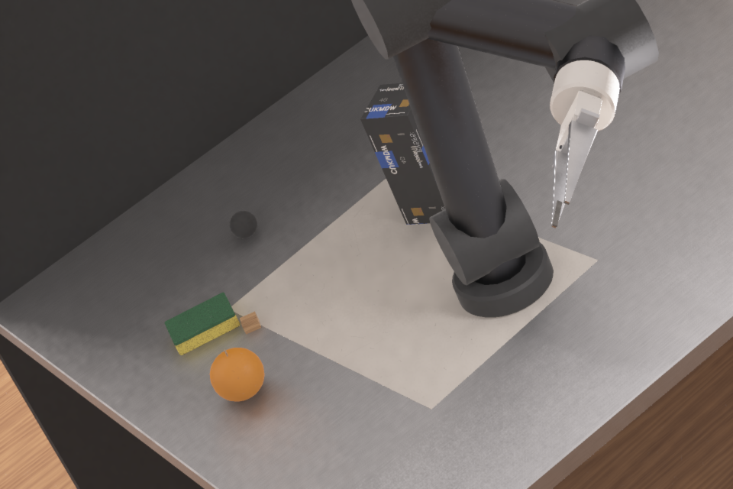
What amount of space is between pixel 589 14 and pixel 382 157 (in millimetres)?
596

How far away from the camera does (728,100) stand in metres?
3.031

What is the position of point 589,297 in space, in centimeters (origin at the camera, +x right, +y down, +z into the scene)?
(27.9, 6.6, 280.2)

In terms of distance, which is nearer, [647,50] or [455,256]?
[647,50]

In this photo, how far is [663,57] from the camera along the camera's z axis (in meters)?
3.171

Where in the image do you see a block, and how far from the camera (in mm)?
(250, 322), 2994 mm

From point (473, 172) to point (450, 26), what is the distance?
266mm

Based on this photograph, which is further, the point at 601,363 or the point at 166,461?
the point at 166,461

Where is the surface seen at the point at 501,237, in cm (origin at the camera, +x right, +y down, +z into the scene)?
(16.7, -0.9, 278.6)

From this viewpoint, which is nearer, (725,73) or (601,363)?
(601,363)

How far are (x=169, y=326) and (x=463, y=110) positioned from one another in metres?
0.629

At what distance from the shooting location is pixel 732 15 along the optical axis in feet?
10.474

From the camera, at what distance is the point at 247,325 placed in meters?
2.994

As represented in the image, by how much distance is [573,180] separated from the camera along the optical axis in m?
2.311

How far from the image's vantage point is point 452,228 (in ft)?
9.136

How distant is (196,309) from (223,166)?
380 millimetres

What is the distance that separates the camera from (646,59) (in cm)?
248.1

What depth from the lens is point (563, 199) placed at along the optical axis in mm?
2348
